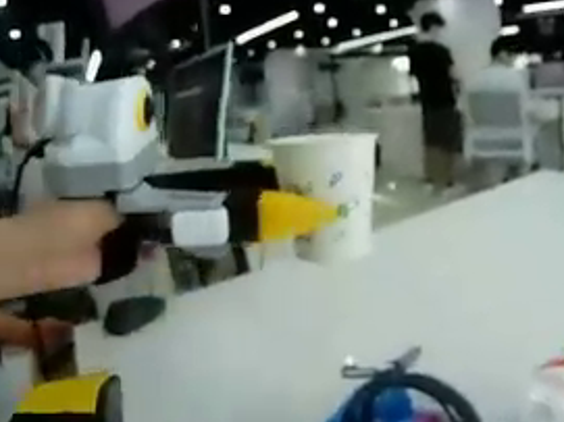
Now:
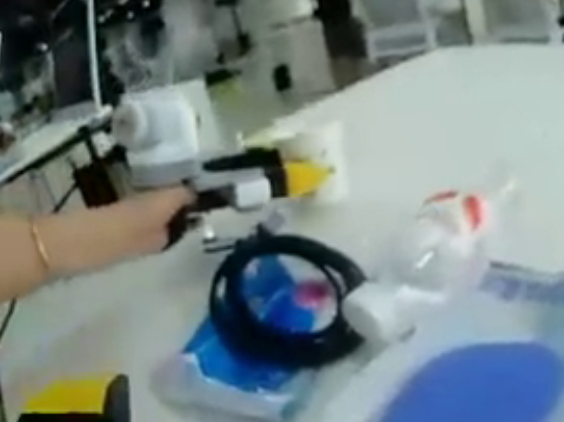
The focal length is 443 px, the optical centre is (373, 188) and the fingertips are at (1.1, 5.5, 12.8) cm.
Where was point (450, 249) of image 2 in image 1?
[561, 410]
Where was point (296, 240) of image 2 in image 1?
[426, 379]
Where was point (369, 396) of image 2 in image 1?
out of view
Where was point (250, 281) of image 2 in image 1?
[379, 409]
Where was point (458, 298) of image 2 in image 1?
out of view
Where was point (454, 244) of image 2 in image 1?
out of view
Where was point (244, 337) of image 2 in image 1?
out of view
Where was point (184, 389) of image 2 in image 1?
out of view
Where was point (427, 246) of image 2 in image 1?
[537, 401]
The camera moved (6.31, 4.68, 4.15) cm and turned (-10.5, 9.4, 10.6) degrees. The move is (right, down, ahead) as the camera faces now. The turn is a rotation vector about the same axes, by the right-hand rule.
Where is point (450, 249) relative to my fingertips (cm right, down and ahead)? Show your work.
Match in image 1: (561, 410)
Lens distortion: too large to triangulate
Depth by eye ≈ 26.8 cm
Right of the camera ≈ 4.8 cm
Down from the camera ≈ 3.8 cm
From the fingertips = (right, down, depth) - fingertips = (4.8, 3.8, 26.8) - (1.1, 5.5, 12.8) = (3.7, -1.7, 14.0) cm
Would the fingertips close on that exact spot? no
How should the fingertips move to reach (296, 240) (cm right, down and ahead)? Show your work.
Match in image 1: (426, 379)
Lens distortion: too large to triangulate
Depth by eye ≈ 31.1 cm
Right of the camera = (x - centre x) * depth / focal length = (296 - 373) * 31.1 / 443 = -5.4 cm
Down from the camera = (y - centre y) * depth / focal length = (240 - 188) * 31.1 / 443 = 3.7 cm
From the fingertips = (right, down, depth) - fingertips = (-5.4, 3.7, 31.1) - (1.1, 5.5, 12.8) = (-6.5, -1.8, 18.3) cm
Would the fingertips close on that exact spot? no
